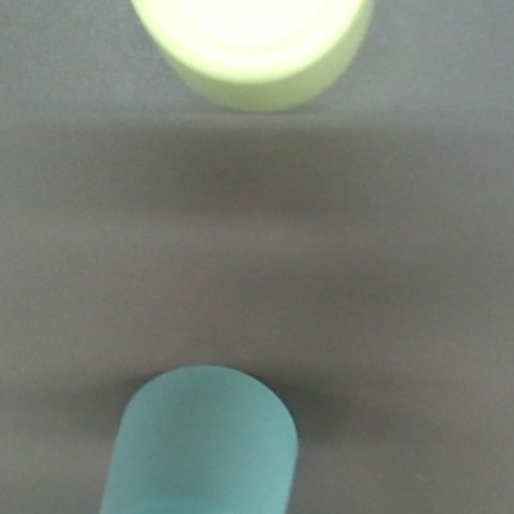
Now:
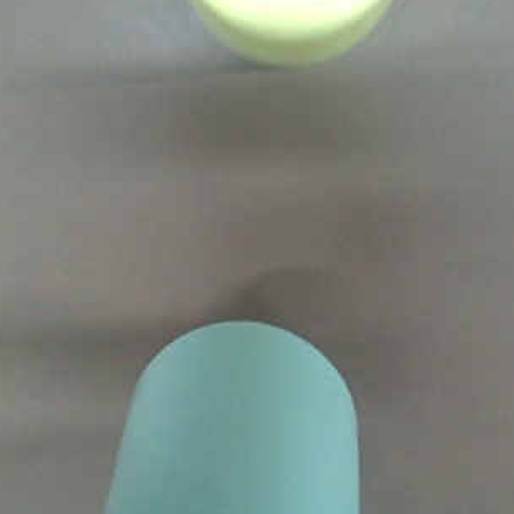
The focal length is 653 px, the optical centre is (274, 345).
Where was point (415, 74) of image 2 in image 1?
[373, 132]
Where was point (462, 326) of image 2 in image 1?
[405, 382]
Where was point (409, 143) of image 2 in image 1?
[363, 197]
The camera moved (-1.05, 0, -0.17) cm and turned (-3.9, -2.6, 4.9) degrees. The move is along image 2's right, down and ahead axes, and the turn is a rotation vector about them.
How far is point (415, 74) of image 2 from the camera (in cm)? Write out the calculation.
Match in image 1: (373, 132)
Lens distortion: small
With the camera's turn undone = (373, 132) rotated by (3.9, 2.6, -4.9) degrees = (385, 71)
Disparity in x = 385 − 415 = -30 px
Pixels from centre = 385 − 274 = 111 px
Depth = (focal length × move right − pixels from centre × move ahead) ÷ disparity = (653 × (-1.05) − 111 × (-0.17)) ÷ (-30) = (-685.65 − (-18.87)) ÷ (-30) = -666.78 ÷ (-30) = 22.2 cm
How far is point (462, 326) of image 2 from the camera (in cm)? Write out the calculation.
Match in image 1: (405, 382)
Lens distortion: small
With the camera's turn undone = (405, 382) rotated by (3.9, 2.6, -4.9) degrees = (437, 325)
Disparity in x = 437 − 462 = -25 px
Pixels from centre = 437 − 274 = 163 px
Depth = (focal length × move right − pixels from centre × move ahead) ÷ disparity = (653 × (-1.05) − 163 × (-0.17)) ÷ (-25) = (-685.65 − (-27.71)) ÷ (-25) = -657.94 ÷ (-25) = 26.3 cm
